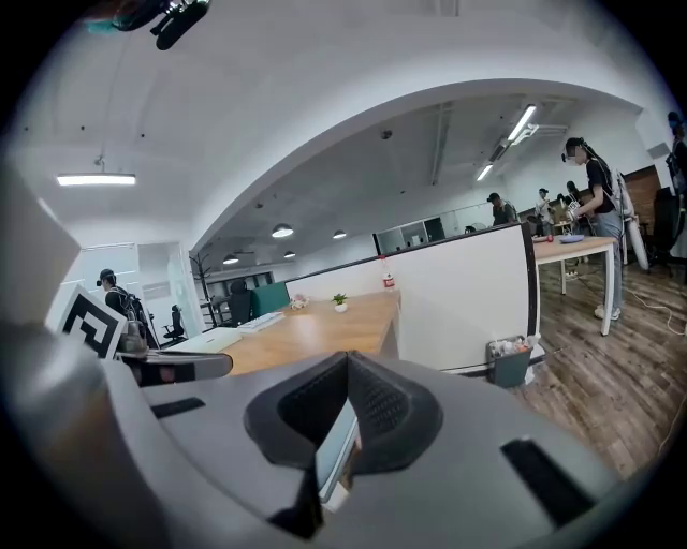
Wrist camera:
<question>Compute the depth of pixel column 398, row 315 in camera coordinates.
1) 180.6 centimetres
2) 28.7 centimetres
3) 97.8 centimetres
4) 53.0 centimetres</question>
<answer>3</answer>
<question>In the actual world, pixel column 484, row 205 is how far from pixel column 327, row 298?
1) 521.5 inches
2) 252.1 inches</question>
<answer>2</answer>
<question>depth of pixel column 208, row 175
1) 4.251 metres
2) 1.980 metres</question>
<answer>2</answer>
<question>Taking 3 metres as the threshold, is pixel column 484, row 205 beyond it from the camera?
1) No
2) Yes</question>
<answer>2</answer>
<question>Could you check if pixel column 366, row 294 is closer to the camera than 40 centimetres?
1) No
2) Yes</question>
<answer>1</answer>
